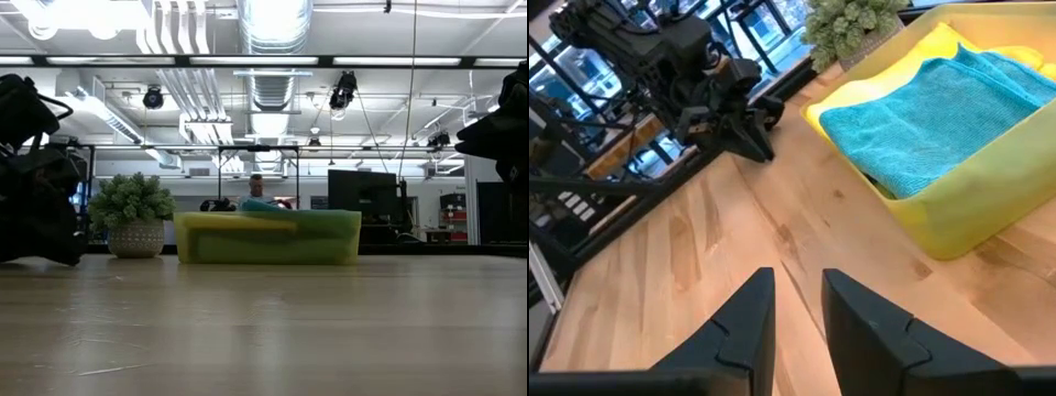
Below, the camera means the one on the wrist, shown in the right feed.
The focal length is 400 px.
The yellow towel at pixel (1026, 56): how far above or below the gripper axis, as the wrist camera sees it?
Options: up 0.068 metres | down 0.068 metres
Answer: up 0.068 metres
Would the gripper have to move left or right to meet the yellow towel at pixel (1026, 56)?
Options: left | right
Answer: right
With 0.1 metres more along my pointing direction, would I still be short of the yellow towel at pixel (1026, 56)?
Options: No | Yes
Answer: Yes
